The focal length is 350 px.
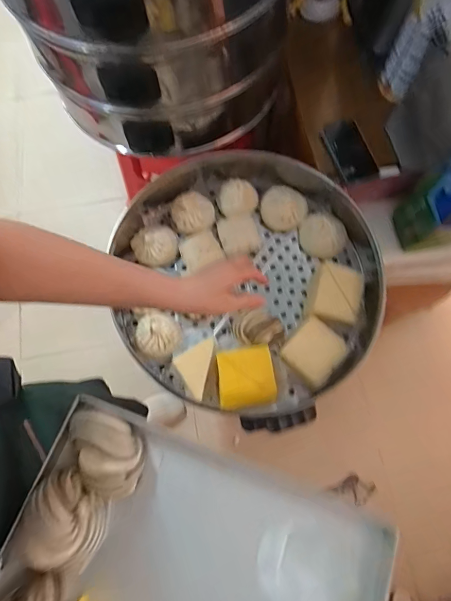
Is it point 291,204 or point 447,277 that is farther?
point 447,277

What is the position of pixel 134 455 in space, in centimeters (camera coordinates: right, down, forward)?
(-9.4, 16.0, 36.0)

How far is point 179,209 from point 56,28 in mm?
340

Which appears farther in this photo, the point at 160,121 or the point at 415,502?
the point at 415,502

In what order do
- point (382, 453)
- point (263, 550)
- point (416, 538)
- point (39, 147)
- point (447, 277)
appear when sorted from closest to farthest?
point (263, 550) < point (447, 277) < point (416, 538) < point (382, 453) < point (39, 147)

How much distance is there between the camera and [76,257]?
36.0cm

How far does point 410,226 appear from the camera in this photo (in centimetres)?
73.0

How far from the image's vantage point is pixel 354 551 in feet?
1.093

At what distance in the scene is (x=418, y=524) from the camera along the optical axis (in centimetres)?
121.8

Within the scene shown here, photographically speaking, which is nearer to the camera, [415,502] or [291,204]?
[291,204]

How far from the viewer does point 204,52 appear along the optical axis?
0.555 meters

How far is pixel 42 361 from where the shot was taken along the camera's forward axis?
4.119 feet

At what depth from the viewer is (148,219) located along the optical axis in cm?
77.2

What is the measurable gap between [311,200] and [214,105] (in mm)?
287

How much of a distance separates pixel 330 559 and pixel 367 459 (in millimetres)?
1313

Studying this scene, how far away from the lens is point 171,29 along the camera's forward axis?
48.7 cm

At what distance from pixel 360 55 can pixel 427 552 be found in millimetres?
1470

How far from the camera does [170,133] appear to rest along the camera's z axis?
660 mm

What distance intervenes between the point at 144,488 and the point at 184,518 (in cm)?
5.5

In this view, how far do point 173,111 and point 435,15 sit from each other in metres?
0.434

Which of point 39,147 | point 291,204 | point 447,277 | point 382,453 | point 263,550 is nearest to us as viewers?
point 263,550

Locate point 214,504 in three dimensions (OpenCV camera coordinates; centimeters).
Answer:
(-1.2, 22.6, 38.7)

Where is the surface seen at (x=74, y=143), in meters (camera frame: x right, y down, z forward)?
(-0.729, -0.759, 1.685)
